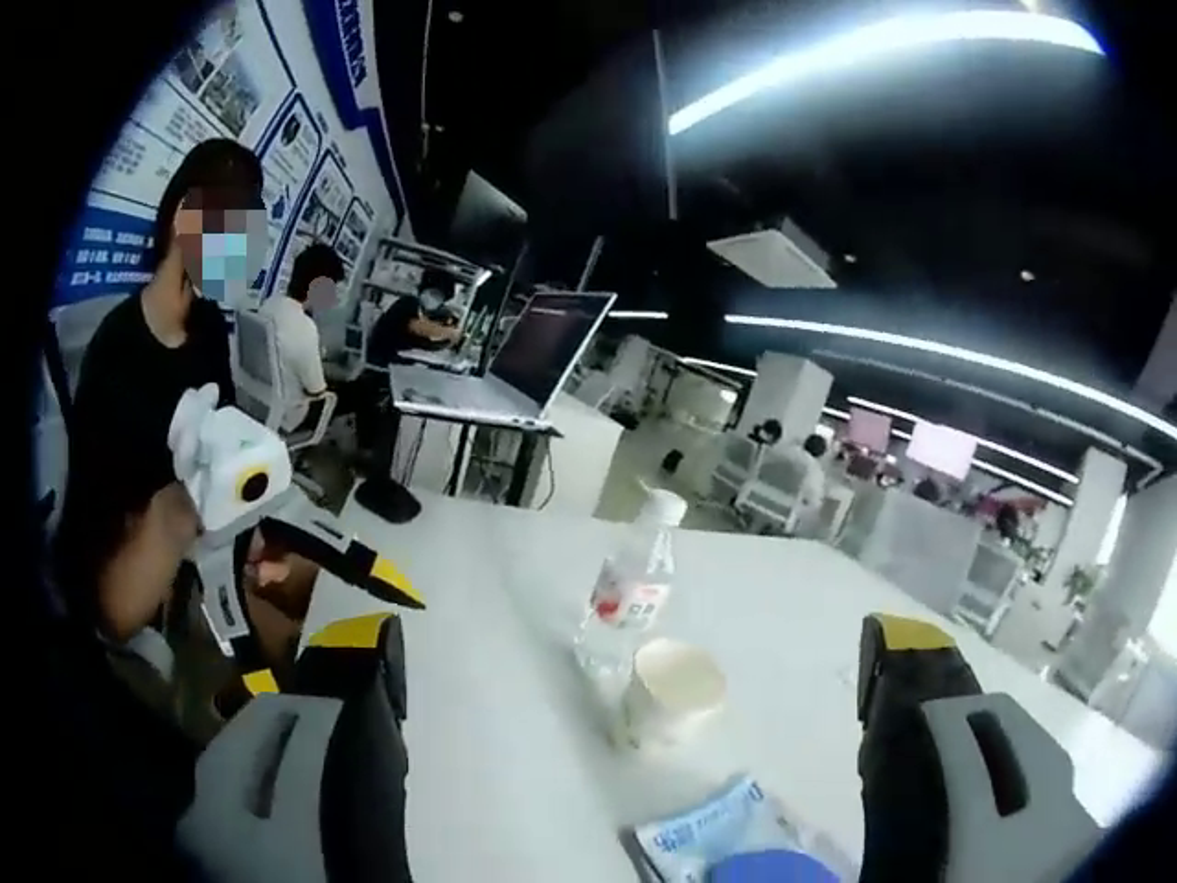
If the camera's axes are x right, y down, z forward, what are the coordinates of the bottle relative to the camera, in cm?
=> (0.3, 10.8, 28.6)
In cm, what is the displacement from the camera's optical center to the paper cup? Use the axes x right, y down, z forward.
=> (3.0, 15.3, 21.4)
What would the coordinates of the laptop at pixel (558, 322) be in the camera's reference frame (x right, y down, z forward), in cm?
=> (-13.3, -23.9, 71.1)
